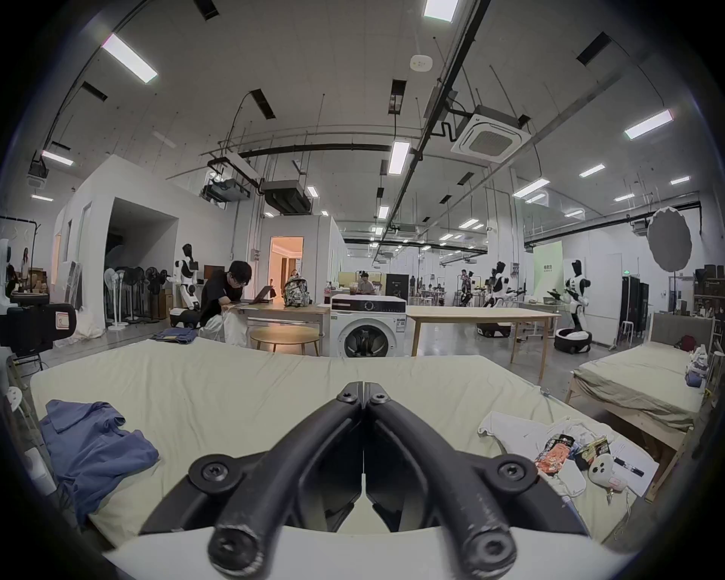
[INFO] viewer distance to the point at x=398, y=320: 5.4 feet
[INFO] the point at x=383, y=305 depth (from camera): 5.4 feet
[INFO] nearest pick (the point at x=352, y=231, the point at x=223, y=387): the point at x=223, y=387
[INFO] camera-to-point at x=463, y=447 distance: 1.3 feet
[INFO] nearer the camera, the point at x=204, y=306 or the point at x=204, y=171: the point at x=204, y=306
